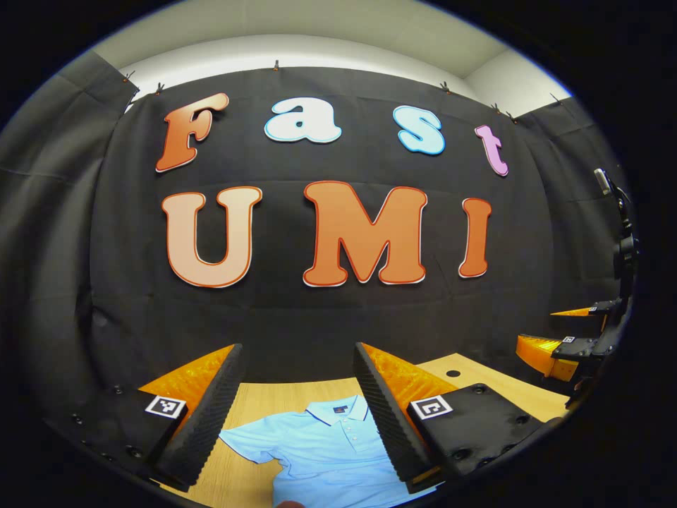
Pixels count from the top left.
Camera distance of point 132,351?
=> 444mm
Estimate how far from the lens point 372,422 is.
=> 414mm
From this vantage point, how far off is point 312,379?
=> 637mm
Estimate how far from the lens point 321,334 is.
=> 644mm
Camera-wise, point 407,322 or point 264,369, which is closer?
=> Point 264,369
